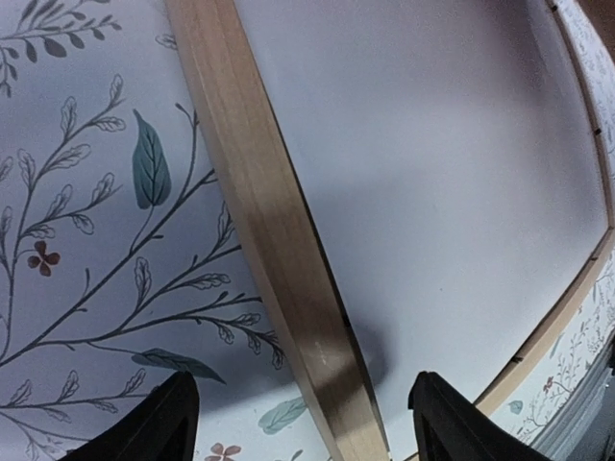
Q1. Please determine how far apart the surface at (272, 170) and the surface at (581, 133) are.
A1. Approximately 33.1 centimetres.

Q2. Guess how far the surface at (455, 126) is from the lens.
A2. Approximately 15.6 centimetres.

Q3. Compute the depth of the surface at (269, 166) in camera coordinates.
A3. Approximately 10.6 centimetres.

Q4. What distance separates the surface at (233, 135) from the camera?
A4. Approximately 10.2 centimetres.

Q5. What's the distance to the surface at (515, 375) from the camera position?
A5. Approximately 16.9 centimetres.

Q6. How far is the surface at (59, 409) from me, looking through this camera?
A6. Approximately 8.6 centimetres.

